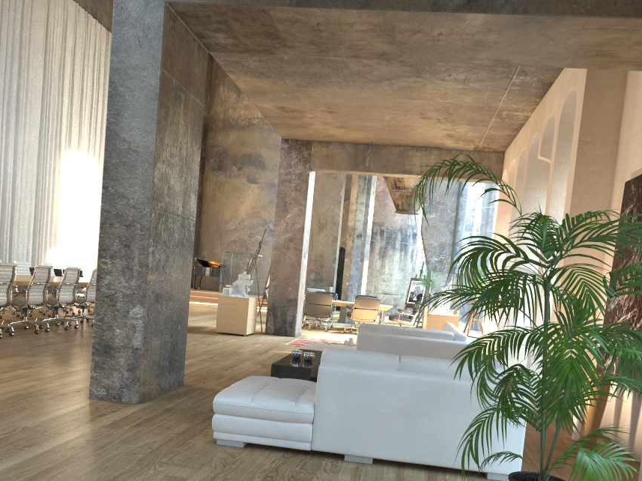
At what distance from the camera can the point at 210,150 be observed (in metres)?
28.5

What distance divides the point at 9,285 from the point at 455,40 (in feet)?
22.3

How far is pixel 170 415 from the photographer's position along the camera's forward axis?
506 cm

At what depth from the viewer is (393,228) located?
26295mm

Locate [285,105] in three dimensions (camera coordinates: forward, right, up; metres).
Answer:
(10.75, -0.56, 2.09)

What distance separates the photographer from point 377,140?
12.7 meters

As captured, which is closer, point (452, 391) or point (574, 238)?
point (574, 238)

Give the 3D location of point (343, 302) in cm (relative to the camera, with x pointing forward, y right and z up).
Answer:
(1572, 54, -148)

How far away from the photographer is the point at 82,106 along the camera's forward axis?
69.3 feet

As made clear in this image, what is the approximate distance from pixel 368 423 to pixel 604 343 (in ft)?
5.38

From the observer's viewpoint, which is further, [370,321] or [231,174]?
[231,174]

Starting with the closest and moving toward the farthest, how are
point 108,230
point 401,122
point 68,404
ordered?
point 68,404 → point 108,230 → point 401,122

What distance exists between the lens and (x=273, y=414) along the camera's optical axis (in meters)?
4.24

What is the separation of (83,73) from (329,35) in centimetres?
1725

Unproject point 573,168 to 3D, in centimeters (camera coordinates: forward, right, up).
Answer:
(682, 254, 71)

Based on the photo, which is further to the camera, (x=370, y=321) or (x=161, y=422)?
(x=370, y=321)

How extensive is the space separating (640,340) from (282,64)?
6702 millimetres

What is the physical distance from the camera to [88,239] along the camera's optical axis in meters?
21.9

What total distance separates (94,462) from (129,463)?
198mm

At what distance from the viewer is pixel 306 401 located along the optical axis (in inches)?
168

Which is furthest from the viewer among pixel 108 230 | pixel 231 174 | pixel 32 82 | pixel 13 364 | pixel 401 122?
pixel 231 174

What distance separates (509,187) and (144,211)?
10.9 feet

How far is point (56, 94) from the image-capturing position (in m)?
19.6
